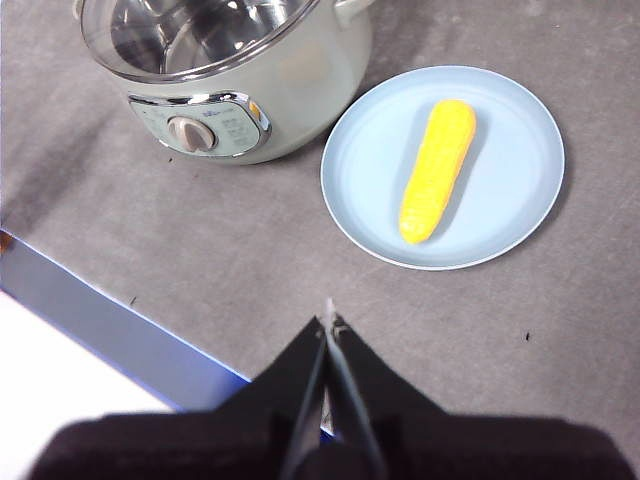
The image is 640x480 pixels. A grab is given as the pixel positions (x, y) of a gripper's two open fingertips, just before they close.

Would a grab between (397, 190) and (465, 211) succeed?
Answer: Yes

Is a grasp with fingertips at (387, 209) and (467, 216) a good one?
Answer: Yes

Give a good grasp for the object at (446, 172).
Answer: [[405, 174], [469, 188]]

